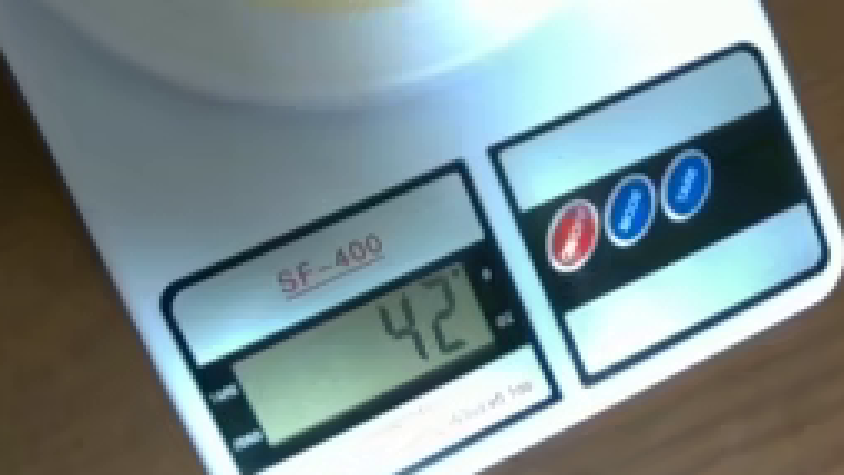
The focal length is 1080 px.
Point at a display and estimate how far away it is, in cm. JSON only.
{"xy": [417, 330], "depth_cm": 22.5}
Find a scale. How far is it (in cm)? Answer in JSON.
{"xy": [430, 264], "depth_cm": 22.4}
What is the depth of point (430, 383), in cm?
22.6
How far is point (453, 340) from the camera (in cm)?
22.7
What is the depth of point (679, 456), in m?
0.257
